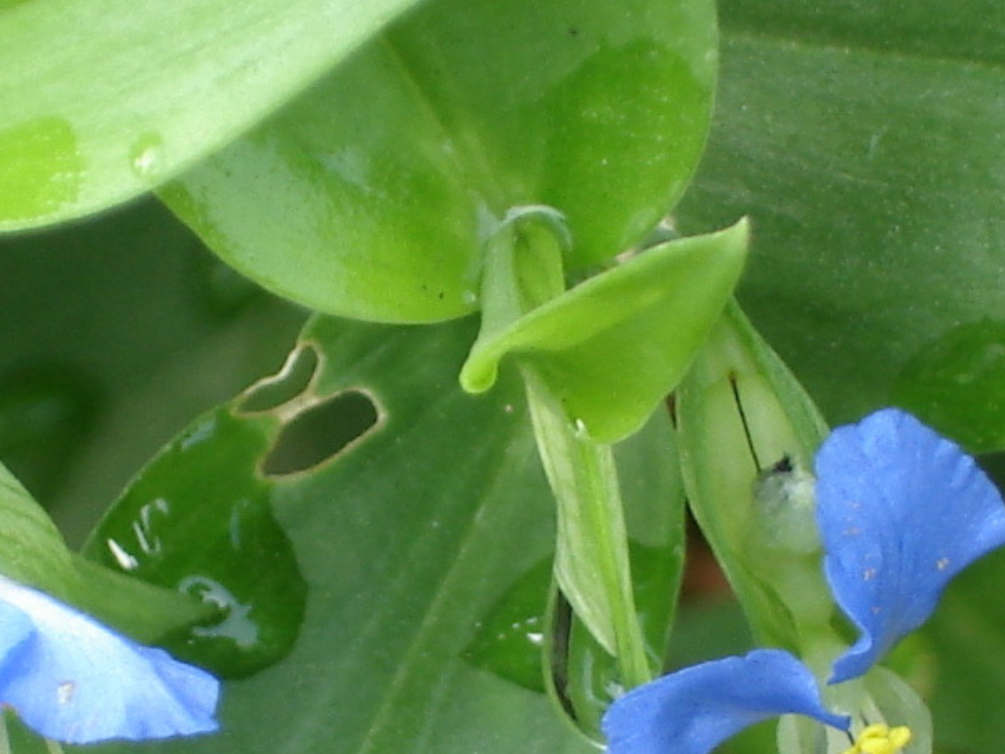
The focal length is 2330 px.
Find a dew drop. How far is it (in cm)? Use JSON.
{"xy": [213, 544], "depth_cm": 12.0}
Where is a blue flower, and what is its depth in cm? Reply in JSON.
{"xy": [883, 594], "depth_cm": 10.4}
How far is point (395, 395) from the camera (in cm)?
12.3
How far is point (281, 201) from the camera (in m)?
0.107
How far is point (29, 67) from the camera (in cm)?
9.8
